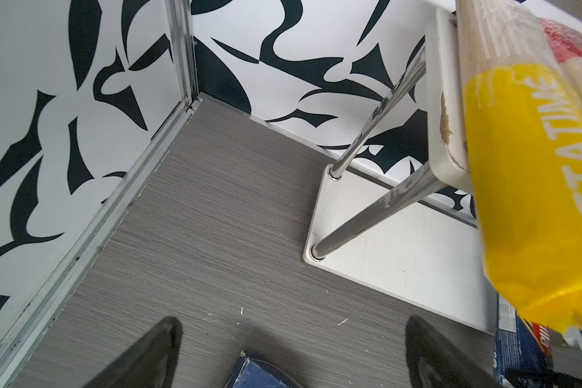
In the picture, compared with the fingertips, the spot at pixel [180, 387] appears lower.
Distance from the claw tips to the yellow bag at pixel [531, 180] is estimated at 13 centimetres.
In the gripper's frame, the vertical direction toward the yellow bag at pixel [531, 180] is up.
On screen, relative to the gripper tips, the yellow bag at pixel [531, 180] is higher.
